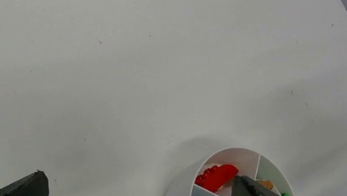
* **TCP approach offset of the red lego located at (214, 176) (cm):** 14
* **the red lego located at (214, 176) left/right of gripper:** right
